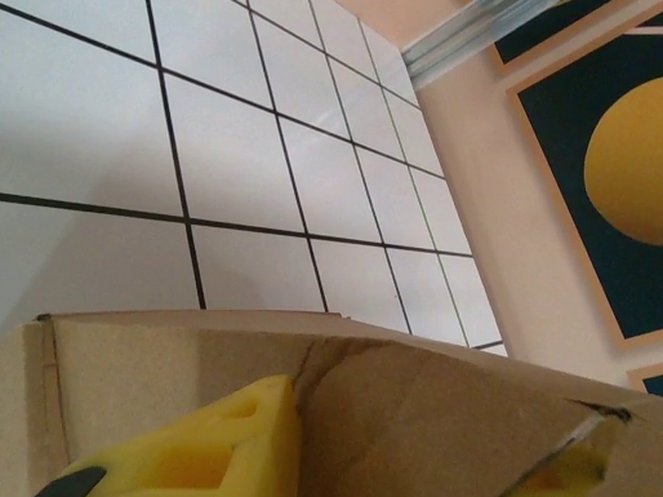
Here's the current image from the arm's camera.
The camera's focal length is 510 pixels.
(1) Camera distance of the spot at [32, 216]? (Unit: mm)
Solution: 213 millimetres.
(2) From the camera's viewpoint, is the spot at [524, 438] closer in than the spot at [39, 425]?
Solution: Yes.
(3) The spot at [270, 100] is how far from the camera? (Unit: mm)
Solution: 383 millimetres.
(4) Where along the depth axis is the spot at [418, 486], counting from the camera? (Unit: mm)
Solution: 69 millimetres.
(5) Work out how far the spot at [177, 190] is from the camera's viewpoint. (Unit: mm)
Solution: 278 millimetres.
(6) Please verify whether the lens is less than 240 millimetres from the spot at [437, 305].
Solution: No.
